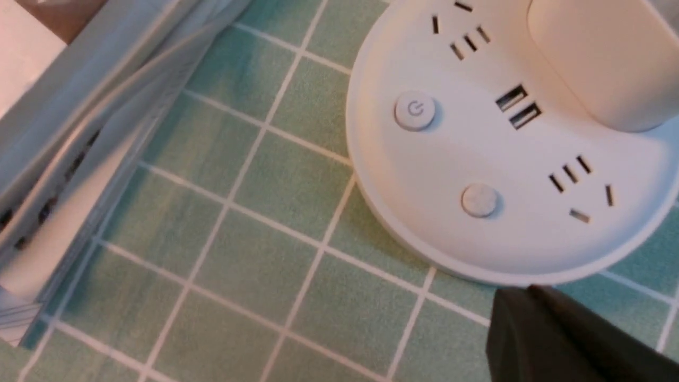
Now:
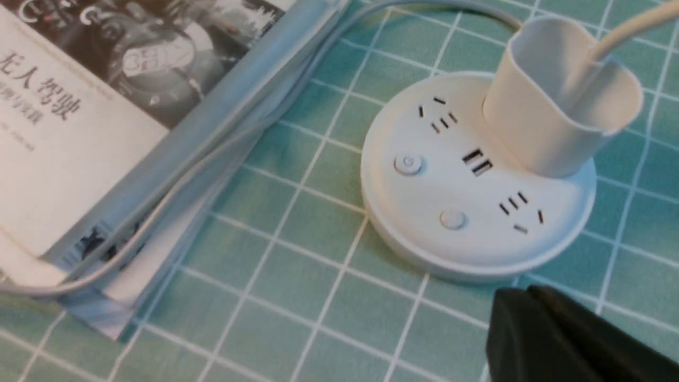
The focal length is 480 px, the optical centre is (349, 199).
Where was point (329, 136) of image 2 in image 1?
[306, 49]
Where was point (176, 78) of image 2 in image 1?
out of view
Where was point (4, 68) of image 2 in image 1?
out of view
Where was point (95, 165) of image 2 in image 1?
out of view
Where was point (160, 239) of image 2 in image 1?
[71, 201]
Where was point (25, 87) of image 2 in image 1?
out of view
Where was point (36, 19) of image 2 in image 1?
out of view
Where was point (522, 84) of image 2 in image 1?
out of view
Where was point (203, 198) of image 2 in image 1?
[127, 143]
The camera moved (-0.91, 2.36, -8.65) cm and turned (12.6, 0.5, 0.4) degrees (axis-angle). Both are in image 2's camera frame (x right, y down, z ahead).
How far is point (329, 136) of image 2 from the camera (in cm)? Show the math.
In image 1: (306, 49)
Lens distortion: small
With the camera's turn undone = (306, 49) rotated by (-12.6, -0.5, -0.4) degrees = (303, 159)
Shift in x = 303 - 329 = -26 px
Pixels from centre = 303 - 349 = -46 px
Depth = (focal length · move right - pixels from centre · move ahead) / shift = (480 · (-0.91) - (-46) · (-8.65)) / (-26) = (-436.8 - 397.9) / (-26) = -834.7 / (-26) = 32.1 cm
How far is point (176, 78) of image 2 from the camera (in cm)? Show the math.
In image 1: out of view, so can't triangulate
Depth ≈ 28.4 cm
